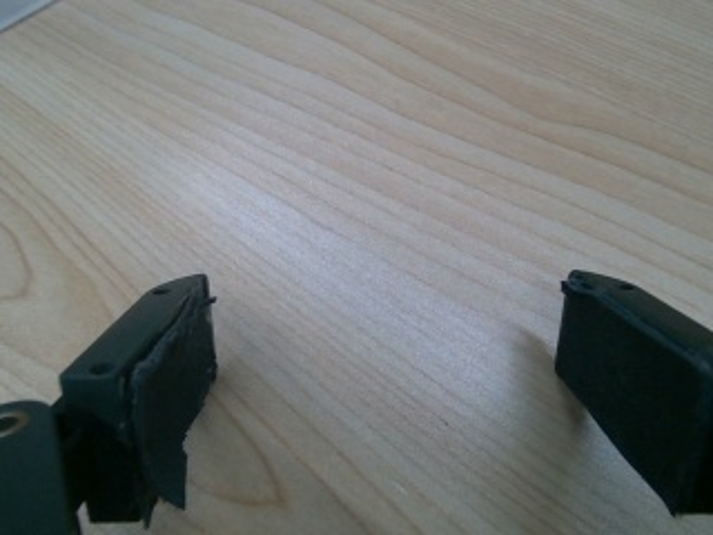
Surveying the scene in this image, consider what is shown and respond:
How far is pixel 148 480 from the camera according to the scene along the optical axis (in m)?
0.063

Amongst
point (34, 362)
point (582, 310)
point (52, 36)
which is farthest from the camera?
point (52, 36)

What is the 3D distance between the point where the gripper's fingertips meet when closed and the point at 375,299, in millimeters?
3

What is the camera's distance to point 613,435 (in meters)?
0.078

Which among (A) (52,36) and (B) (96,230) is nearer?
(B) (96,230)

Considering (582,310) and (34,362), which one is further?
(34,362)

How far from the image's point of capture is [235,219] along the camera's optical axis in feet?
0.408

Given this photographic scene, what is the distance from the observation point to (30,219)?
4.85 inches

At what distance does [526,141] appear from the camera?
0.139 meters

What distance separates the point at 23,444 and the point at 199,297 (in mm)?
37

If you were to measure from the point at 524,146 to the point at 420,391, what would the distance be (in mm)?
78

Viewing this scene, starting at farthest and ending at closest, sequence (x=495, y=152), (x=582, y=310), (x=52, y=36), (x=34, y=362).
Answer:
(x=52, y=36) > (x=495, y=152) > (x=34, y=362) > (x=582, y=310)

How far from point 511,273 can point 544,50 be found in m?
0.087

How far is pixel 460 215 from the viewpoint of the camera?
12.6 centimetres

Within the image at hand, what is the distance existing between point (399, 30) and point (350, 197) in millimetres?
73

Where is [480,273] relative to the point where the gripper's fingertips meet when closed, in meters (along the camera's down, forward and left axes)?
(-0.007, 0.005, -0.023)

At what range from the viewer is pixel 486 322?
0.112m

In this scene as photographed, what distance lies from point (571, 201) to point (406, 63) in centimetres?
6.8

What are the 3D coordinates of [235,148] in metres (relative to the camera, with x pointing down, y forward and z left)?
(-0.034, 0.136, 0.034)

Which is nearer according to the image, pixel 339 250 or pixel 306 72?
pixel 339 250

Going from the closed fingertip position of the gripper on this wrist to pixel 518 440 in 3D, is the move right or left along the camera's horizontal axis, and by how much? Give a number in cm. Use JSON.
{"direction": "right", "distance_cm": 2.7}

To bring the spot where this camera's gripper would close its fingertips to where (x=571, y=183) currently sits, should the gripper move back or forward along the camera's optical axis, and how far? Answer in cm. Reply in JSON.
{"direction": "forward", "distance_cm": 2.0}

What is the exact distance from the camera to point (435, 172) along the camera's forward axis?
13.3 centimetres

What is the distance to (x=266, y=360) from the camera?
10.6 centimetres

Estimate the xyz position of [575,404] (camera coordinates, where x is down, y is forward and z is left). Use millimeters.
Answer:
(29, 103, -47)

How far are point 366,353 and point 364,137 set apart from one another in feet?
0.212

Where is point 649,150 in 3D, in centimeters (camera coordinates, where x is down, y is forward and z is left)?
(-3.3, 13.9, -8.3)
